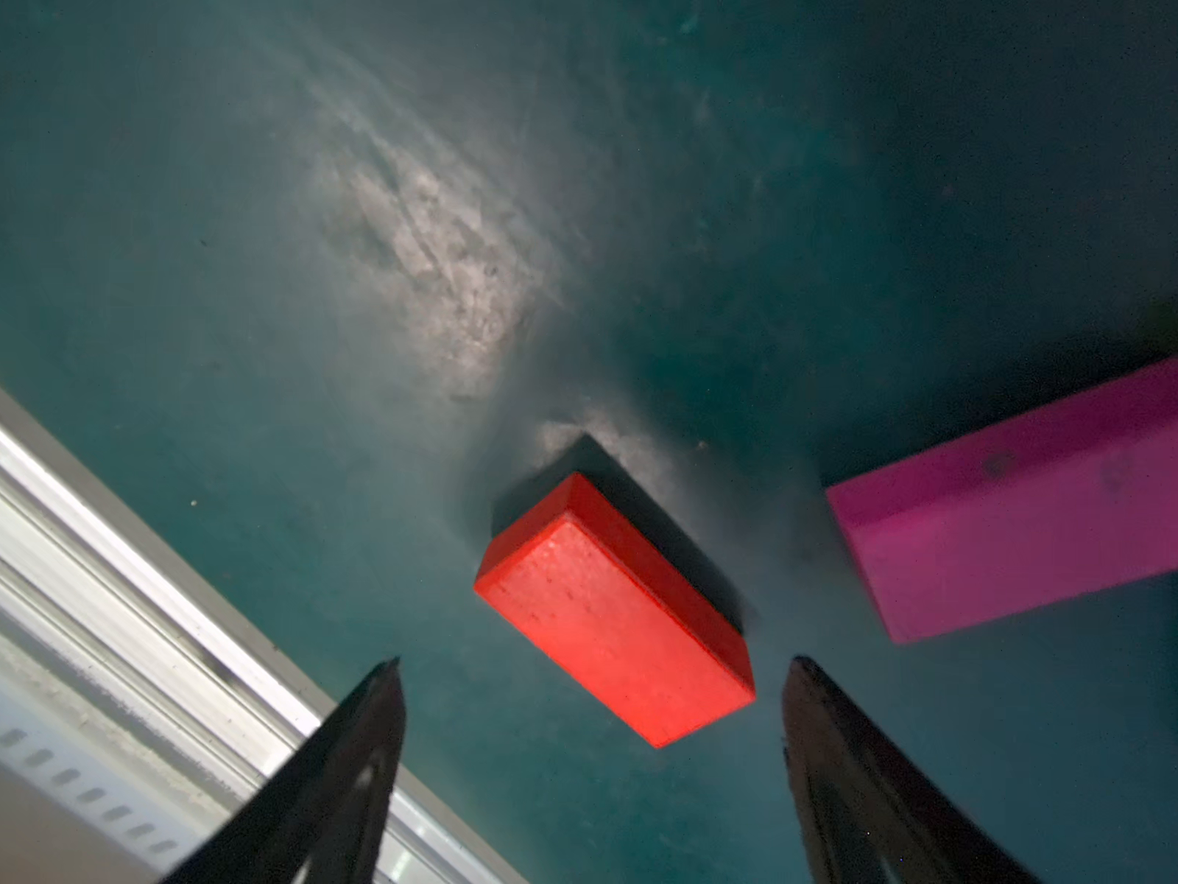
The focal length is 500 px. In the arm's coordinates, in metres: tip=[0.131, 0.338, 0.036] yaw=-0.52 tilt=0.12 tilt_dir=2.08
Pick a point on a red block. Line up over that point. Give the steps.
Red block: at (579, 581)
Spot straight below the gripper: (590, 645)
Error right in the picture ≈ -0.003 m
Error up in the picture ≈ 0.017 m
Picture right, in the arm's axes = (cos(yaw), sin(yaw)) = (cos(-0.52), sin(-0.52)) = (0.868, -0.497)
Picture up, in the arm's axes = (-sin(yaw), cos(yaw)) = (0.497, 0.868)
Move = error right × picture right + error up × picture up = -0.003 × (0.868, -0.497) + 0.017 × (0.497, 0.868) = (0.006, 0.016) m
Target = tip + move = (0.131, 0.338) + (0.006, 0.016) = (0.137, 0.354) m
Length of the move = √(0.006² + 0.016²) = 0.017 m
Lined up to begin with (within 0.02 m)? 0.017 < 0.02, so yes
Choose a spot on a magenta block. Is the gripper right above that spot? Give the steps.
Magenta block: at (1123, 483)
Spot straight below the gripper: (590, 645)
Error right in the picture ≈ 0.089 m
Error up in the picture ≈ 0.044 m
Picture right, in the arm's axes = (cos(yaw), sin(yaw)) = (cos(-0.52), sin(-0.52)) = (0.868, -0.497)
Picture up, in the arm's axes = (-sin(yaw), cos(yaw)) = (0.497, 0.868)
Move = error right × picture right + error up × picture up = 0.089 × (0.868, -0.497) + 0.044 × (0.497, 0.868) = (0.099, -0.006) m
Target = tip + move = (0.131, 0.338) + (0.099, -0.006) = (0.230, 0.332) m
Length of the move = √(0.099² + (-0.006)²) = 0.099 m
Lined up (within 0.02 m)? 0.099 ≥ 0.02, so no
